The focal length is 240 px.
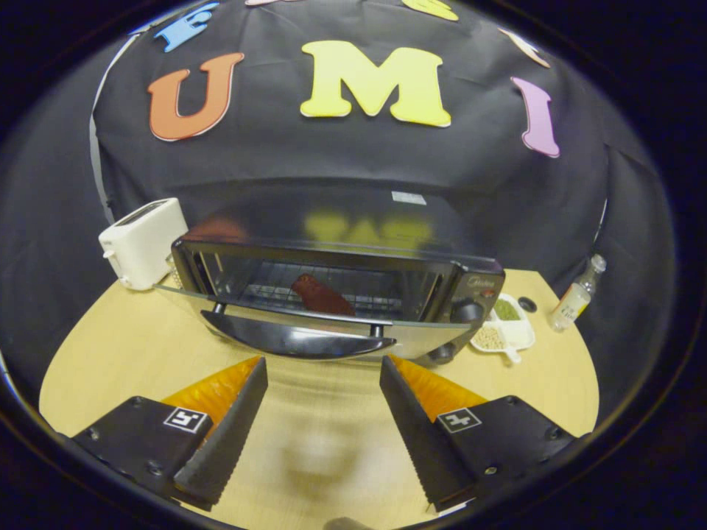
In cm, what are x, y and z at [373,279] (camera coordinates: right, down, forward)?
(3.4, 2.8, 40.3)

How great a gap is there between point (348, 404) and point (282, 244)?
0.23 meters

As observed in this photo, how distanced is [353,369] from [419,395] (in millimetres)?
224

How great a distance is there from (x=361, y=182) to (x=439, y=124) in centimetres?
27.4

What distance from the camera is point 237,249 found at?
0.655ft

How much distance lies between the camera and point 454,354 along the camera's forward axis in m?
0.26

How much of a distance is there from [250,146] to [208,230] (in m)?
0.39

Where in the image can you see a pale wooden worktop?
[129, 353]

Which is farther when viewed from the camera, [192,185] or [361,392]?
[192,185]

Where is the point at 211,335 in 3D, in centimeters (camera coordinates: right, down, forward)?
(-22.5, 13.1, 31.6)

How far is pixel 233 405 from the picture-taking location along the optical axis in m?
0.08

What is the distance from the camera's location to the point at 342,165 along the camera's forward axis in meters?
0.52

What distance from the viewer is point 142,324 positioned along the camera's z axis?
0.959 feet

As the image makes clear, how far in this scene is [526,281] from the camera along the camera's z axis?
1.620 feet

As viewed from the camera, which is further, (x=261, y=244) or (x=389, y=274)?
(x=389, y=274)

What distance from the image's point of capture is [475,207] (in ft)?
1.86

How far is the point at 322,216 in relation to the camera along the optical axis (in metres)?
0.27
